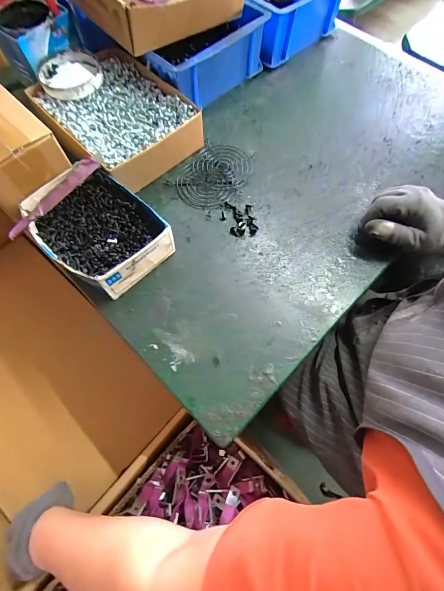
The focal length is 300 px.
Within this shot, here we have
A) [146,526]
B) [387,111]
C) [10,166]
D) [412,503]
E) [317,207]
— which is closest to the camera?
[412,503]

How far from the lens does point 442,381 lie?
0.20 metres

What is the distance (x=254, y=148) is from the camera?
17.69 inches

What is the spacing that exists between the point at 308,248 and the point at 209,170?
188 millimetres

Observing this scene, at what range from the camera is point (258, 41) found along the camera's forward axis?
0.47 meters

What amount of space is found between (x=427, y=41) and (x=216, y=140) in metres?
0.66

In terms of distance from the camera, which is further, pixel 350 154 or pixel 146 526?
pixel 350 154

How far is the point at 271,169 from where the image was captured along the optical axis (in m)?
0.45

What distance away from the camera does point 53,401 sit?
0.52 meters

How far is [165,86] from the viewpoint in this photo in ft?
1.41

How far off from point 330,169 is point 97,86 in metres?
0.36

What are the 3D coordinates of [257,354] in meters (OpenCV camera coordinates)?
(0.041, 0.067, 0.336)

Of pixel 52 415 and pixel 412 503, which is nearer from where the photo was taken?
pixel 412 503

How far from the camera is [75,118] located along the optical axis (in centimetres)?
40.7

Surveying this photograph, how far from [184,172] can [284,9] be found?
0.30 m

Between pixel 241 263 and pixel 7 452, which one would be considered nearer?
pixel 241 263

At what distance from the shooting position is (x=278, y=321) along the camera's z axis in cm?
35.4

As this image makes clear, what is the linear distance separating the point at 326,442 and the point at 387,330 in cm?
17.6

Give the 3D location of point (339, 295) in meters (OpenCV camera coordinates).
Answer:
(0.146, 0.000, 0.367)

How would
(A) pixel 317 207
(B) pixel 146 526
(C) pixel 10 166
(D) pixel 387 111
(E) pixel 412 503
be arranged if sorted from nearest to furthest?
(E) pixel 412 503 → (B) pixel 146 526 → (C) pixel 10 166 → (A) pixel 317 207 → (D) pixel 387 111

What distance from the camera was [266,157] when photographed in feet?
1.46

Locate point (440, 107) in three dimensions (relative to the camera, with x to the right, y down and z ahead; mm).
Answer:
(365, -315, 494)

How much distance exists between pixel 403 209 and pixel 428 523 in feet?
1.04
